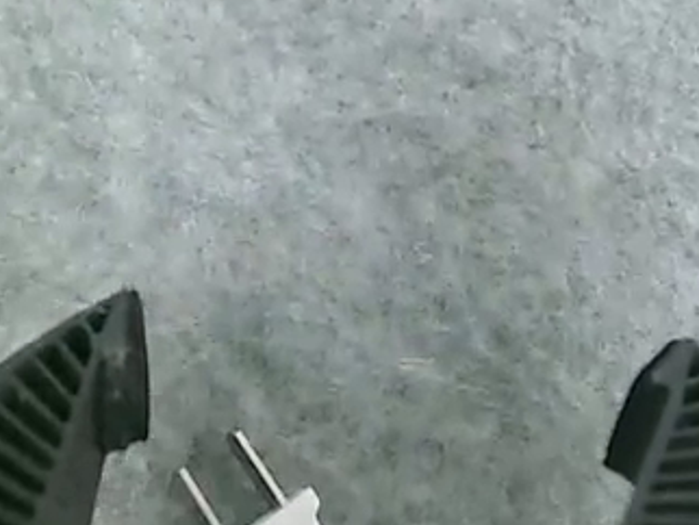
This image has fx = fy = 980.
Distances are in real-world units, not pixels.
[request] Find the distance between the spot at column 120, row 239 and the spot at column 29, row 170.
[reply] 2.2 cm
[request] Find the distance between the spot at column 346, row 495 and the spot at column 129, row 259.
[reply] 6.0 cm
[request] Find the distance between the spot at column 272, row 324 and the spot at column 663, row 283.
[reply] 8.9 cm
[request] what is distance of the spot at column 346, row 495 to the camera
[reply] 19.1 cm
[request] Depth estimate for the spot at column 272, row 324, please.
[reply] 19.4 cm
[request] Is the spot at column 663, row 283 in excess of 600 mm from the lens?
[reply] no
